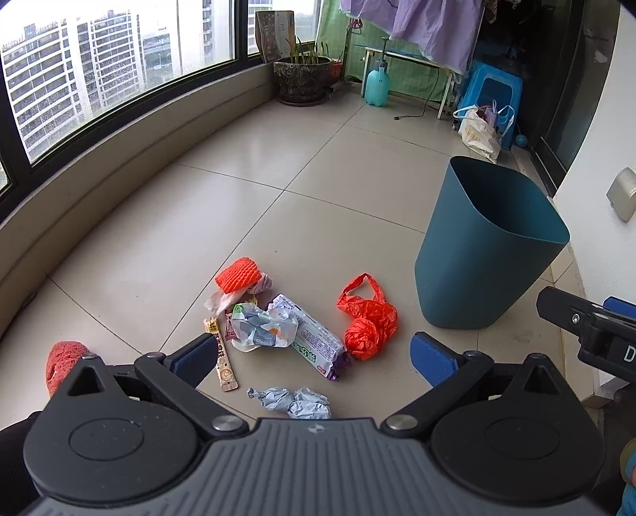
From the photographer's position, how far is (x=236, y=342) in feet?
1.647

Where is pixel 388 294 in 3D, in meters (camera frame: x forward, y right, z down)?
(0.618, 0.152, 0.067)

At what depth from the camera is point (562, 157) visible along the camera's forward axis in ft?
3.165

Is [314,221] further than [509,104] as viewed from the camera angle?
No

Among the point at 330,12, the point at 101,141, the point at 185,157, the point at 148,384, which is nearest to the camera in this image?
the point at 148,384

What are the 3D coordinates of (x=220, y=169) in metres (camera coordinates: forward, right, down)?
(0.899, -0.313, -0.303)

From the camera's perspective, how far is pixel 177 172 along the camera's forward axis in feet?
2.886

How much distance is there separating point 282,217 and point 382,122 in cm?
84.9

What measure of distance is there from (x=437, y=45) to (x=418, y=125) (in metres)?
0.442

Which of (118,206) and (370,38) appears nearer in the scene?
(118,206)

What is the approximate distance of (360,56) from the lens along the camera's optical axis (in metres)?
1.424

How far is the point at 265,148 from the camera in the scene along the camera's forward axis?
1.010 m

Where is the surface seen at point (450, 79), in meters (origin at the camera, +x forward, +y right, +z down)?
(1.248, 0.704, -0.974)

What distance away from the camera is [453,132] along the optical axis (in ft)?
4.352

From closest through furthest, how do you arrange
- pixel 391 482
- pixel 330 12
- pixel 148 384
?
pixel 391 482 → pixel 148 384 → pixel 330 12

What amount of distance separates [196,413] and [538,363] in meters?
0.103

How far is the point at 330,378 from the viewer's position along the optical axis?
1.557 ft

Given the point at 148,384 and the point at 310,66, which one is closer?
the point at 148,384

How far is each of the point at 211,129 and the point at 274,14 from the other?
2.666 feet

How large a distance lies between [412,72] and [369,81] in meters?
0.425

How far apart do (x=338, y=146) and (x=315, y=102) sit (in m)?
0.496

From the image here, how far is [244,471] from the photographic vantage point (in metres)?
0.044

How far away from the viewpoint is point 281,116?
122.9 centimetres
